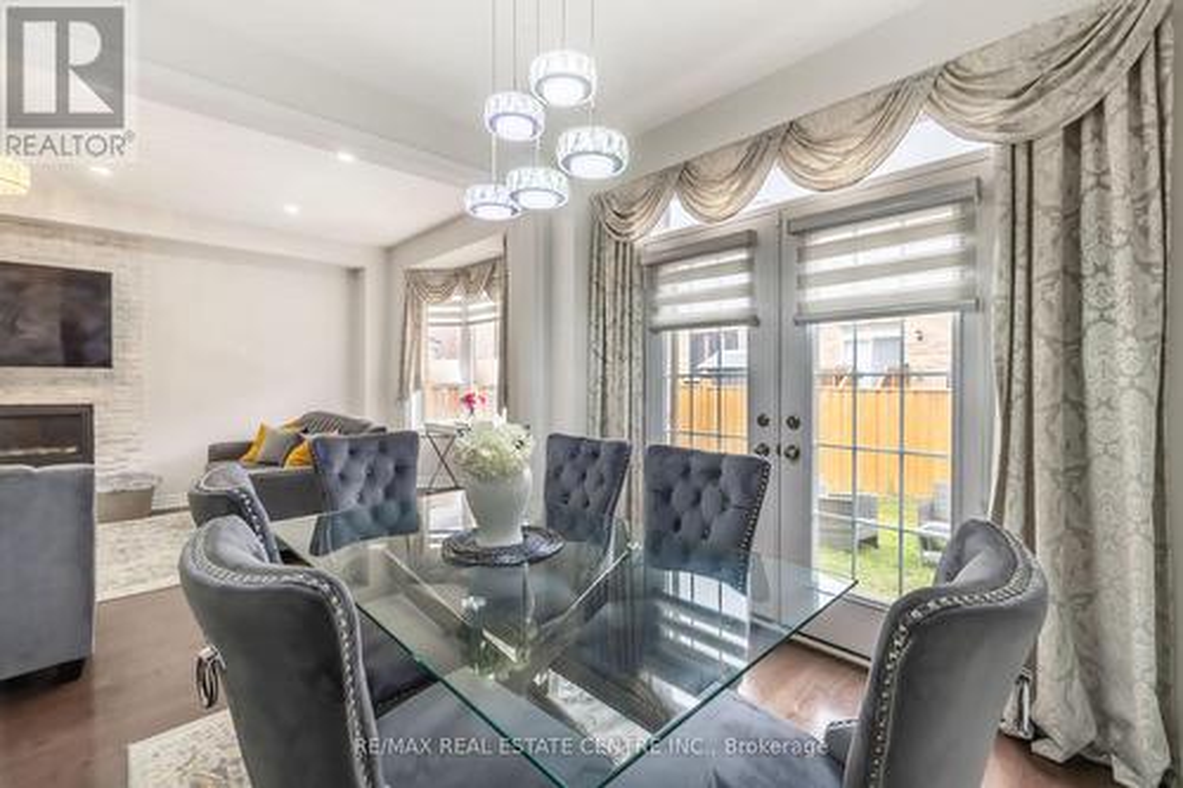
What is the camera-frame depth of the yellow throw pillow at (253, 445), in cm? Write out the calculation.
Edge pixels: (269, 426), (246, 464)
Real size parallel to the image plane: about 43.5 cm
Apparent size = sqrt((269 - 246)^2 + (464 - 426)^2) = 44 px
Focal length: about 560 px
Depth = focal length * real size / apparent size = 560 * 43.5 / 44 = 553.6 cm
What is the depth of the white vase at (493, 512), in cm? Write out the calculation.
Edge pixels: (497, 477), (497, 547)
Real size parallel to the image plane: about 22.9 cm
Apparent size = 547 - 477 = 70 px
Depth = focal length * real size / apparent size = 560 * 22.9 / 70 = 183.2 cm
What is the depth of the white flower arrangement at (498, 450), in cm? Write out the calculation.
Edge pixels: (454, 450), (533, 450)
Real size parallel to the image plane: about 24.7 cm
Apparent size = 533 - 454 = 79 px
Depth = focal length * real size / apparent size = 560 * 24.7 / 79 = 175.1 cm
